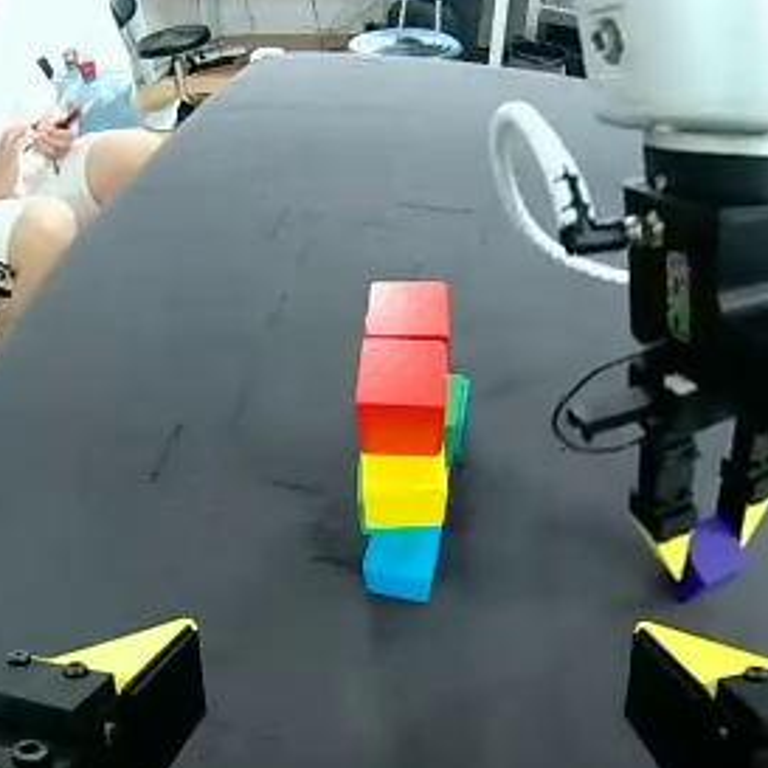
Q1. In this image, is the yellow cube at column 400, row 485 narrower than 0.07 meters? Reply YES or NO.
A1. YES.

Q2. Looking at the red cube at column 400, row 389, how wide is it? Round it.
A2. Roughly 0.03 meters.

